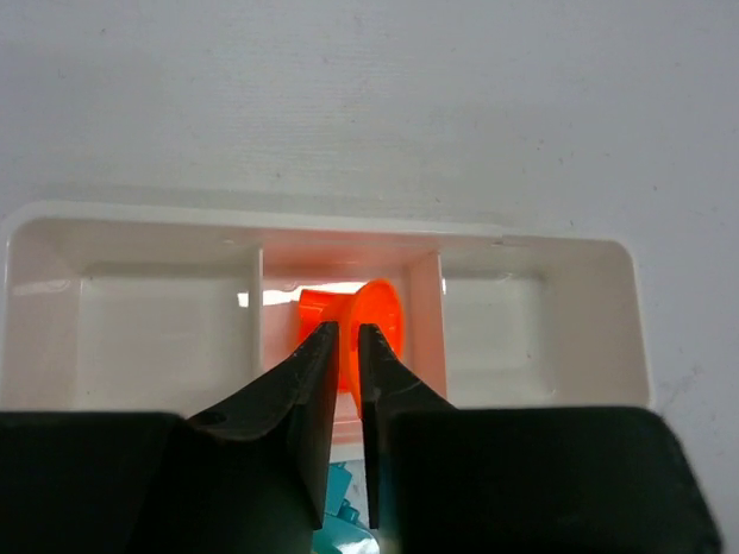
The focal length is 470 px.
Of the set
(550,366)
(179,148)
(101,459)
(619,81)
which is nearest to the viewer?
(101,459)

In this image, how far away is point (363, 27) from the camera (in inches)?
11.35

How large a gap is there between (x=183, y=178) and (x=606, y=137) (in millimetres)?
288

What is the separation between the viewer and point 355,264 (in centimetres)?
24.6

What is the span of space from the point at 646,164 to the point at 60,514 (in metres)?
0.399

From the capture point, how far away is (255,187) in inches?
9.83

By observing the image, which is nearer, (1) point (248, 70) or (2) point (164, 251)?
(2) point (164, 251)

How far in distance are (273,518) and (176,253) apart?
16.7cm

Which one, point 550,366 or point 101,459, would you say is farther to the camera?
point 550,366

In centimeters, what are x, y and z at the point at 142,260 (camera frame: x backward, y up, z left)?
(-21.2, 0.7, 10.3)

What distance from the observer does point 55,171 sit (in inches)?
8.72

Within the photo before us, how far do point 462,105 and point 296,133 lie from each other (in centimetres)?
11.2

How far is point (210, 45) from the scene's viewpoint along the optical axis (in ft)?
0.839

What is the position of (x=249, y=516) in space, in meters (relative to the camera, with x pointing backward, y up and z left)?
(-0.056, -0.029, 0.015)

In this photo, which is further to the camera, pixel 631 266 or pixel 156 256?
pixel 631 266

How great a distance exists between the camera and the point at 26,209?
16.1 cm

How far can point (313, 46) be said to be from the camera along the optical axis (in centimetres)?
27.5

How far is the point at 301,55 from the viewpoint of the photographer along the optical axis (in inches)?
10.71

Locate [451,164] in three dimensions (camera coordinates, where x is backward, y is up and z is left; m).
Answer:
(-0.290, 0.070, -0.051)

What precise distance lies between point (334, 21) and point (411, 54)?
0.051 metres

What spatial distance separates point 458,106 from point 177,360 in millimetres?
225

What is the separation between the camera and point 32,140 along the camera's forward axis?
22.1 centimetres

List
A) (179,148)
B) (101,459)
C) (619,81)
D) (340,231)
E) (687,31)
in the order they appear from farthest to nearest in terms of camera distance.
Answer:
(687,31)
(619,81)
(179,148)
(340,231)
(101,459)
